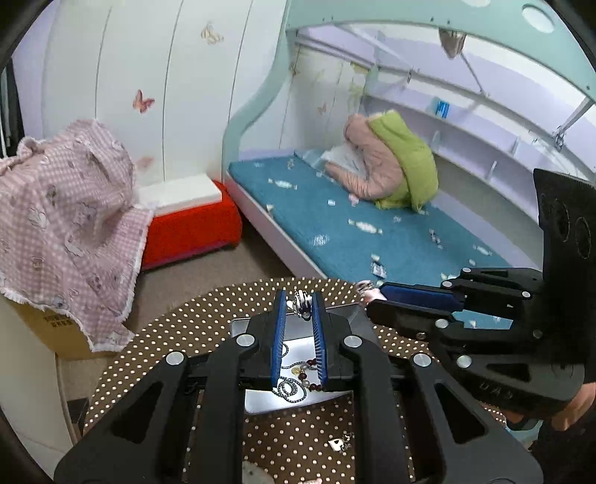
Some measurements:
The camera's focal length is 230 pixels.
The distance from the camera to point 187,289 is 42.3 inches.
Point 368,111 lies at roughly 64.7 inches from the camera.
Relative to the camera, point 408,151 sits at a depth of 44.4 inches.
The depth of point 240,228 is 51.0 inches.
